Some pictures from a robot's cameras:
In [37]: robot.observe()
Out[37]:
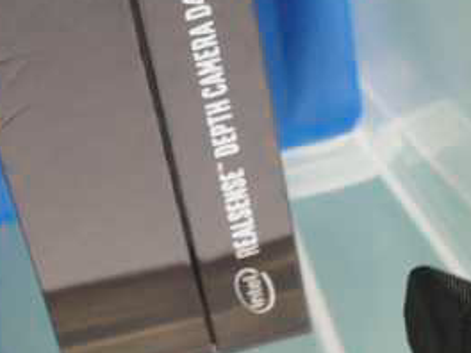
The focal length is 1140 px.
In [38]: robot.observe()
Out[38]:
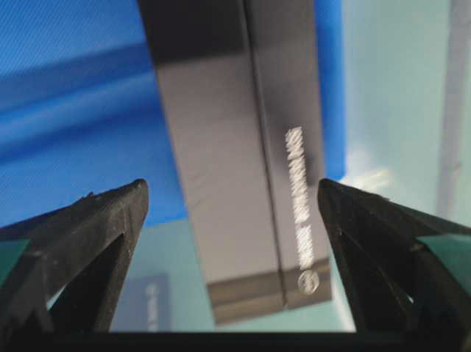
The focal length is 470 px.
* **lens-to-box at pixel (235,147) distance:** 162 mm
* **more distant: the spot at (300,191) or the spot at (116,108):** The spot at (116,108)
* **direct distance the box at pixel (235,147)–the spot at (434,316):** 90 mm
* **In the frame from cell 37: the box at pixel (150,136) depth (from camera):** 215 mm
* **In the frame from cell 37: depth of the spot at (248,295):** 234 mm
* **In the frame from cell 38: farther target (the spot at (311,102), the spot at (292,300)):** The spot at (292,300)
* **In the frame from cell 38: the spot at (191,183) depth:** 167 mm
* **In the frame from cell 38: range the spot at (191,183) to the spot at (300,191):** 41 mm
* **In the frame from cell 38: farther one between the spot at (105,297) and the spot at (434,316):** The spot at (105,297)
